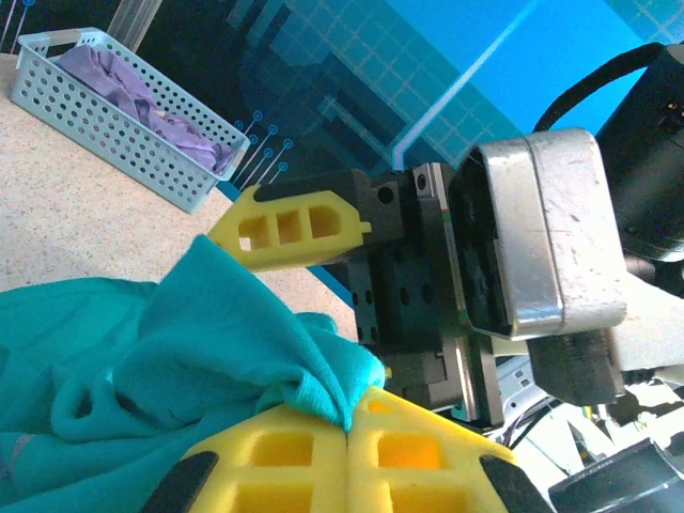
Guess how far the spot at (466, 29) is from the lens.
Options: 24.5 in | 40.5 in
24.5 in
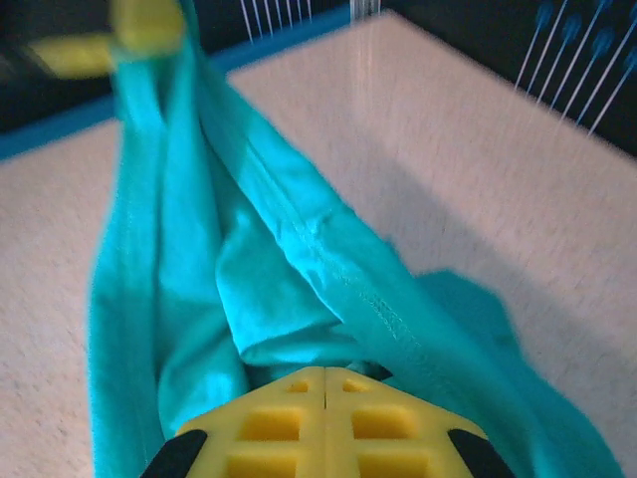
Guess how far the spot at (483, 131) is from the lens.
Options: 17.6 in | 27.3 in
17.6 in
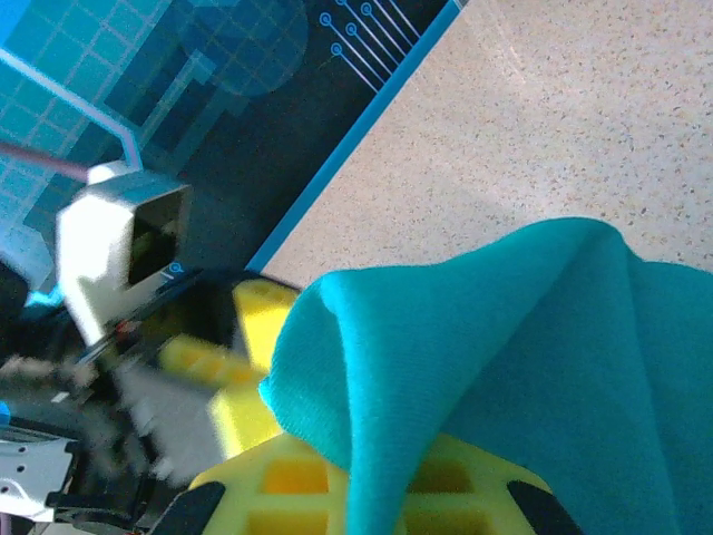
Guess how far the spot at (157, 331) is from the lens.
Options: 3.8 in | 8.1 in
8.1 in
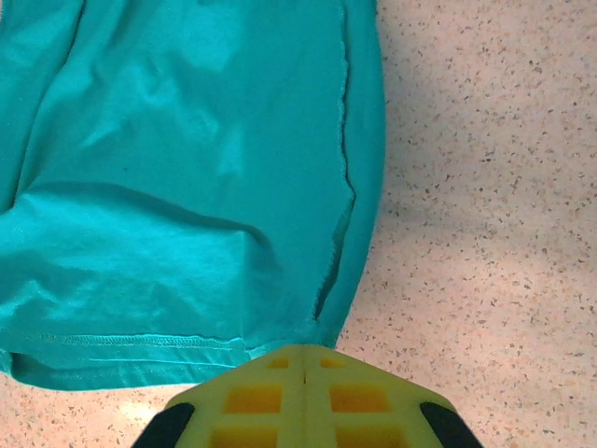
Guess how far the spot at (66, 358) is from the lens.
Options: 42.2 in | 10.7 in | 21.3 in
10.7 in
